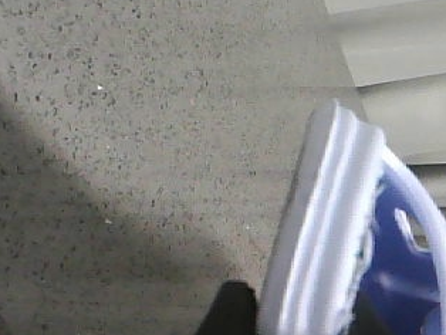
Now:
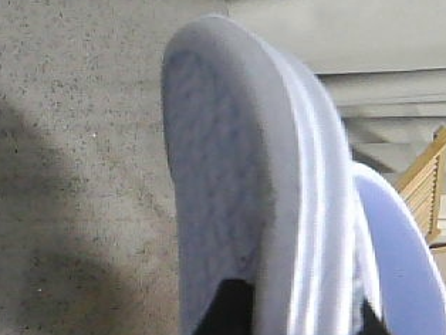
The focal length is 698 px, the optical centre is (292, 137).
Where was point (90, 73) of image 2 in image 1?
[245, 169]
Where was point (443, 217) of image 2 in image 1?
out of view
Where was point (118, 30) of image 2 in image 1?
[268, 129]
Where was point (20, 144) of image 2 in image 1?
[189, 236]
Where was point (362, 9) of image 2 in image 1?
out of view
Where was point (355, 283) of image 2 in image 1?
moved
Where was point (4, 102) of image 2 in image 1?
[178, 199]
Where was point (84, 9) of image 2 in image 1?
[241, 111]
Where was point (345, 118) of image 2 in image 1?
out of view
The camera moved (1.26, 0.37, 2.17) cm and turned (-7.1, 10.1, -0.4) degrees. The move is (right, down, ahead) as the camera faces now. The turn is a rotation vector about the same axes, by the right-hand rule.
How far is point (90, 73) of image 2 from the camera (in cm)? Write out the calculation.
Match in image 1: (245, 169)
Lens distortion: small
Without the rotation = (245, 169) rotated by (7.1, -10.1, 0.4) degrees = (118, 81)
Parallax in x = 118 - 90 = 28 px
Pixels from centre = 118 - 292 = -174 px
Depth = (focal length * move right - pixels from centre * move ahead) / parallax = (698 * 1.26 - (-174) * 2.17) / 28 = (879.48 - (-377.58)) / 28 = 1257.06 / 28 = 44.9 cm
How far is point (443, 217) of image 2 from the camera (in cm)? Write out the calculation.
Match in image 1: out of view, so can't triangulate
Depth by eye ≈ 143.7 cm
